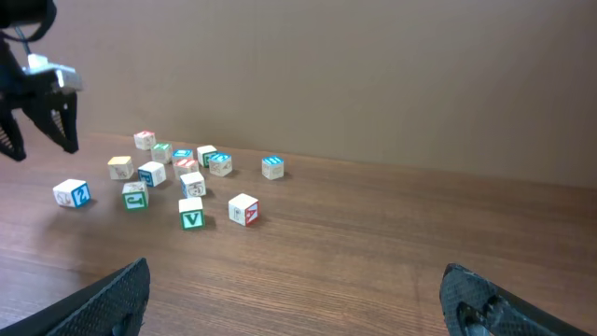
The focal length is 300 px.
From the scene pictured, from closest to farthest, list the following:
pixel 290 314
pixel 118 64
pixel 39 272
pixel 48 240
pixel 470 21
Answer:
pixel 290 314, pixel 39 272, pixel 48 240, pixel 470 21, pixel 118 64

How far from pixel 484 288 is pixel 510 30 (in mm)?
542

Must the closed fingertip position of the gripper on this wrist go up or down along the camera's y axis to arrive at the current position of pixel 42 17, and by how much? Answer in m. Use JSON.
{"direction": "up", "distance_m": 0.224}

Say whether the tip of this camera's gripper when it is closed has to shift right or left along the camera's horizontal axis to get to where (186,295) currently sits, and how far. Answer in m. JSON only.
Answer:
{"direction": "left", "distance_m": 0.110}

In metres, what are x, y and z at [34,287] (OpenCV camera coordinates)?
(-0.265, 0.123, 0.304)

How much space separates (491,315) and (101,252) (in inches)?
15.67

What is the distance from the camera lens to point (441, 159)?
0.57 m

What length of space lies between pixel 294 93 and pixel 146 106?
0.33m

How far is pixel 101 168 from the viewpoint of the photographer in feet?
1.76

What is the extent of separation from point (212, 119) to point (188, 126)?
0.06 metres

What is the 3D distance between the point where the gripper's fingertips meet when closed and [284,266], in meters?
0.26

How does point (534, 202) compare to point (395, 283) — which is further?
point (534, 202)

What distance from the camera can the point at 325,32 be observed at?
52.1cm

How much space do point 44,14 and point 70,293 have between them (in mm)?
340

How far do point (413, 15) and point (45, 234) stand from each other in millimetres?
610

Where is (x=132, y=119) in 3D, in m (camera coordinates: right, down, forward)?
(-0.366, -0.108, 0.677)

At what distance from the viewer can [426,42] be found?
1.628 ft

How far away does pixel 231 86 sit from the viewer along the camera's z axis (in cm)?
59.7

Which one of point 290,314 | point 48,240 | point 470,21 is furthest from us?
point 470,21

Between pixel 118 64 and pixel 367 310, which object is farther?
pixel 118 64

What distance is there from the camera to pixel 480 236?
16.05 inches

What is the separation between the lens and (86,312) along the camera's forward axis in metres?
0.07

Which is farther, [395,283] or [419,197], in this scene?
[419,197]

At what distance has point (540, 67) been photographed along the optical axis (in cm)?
47.9

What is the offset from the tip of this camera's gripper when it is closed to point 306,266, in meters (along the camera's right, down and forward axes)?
(0.013, 0.079, 0.252)

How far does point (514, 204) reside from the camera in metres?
0.48

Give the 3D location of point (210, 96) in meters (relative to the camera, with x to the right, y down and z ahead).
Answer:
(-0.174, -0.143, 0.615)
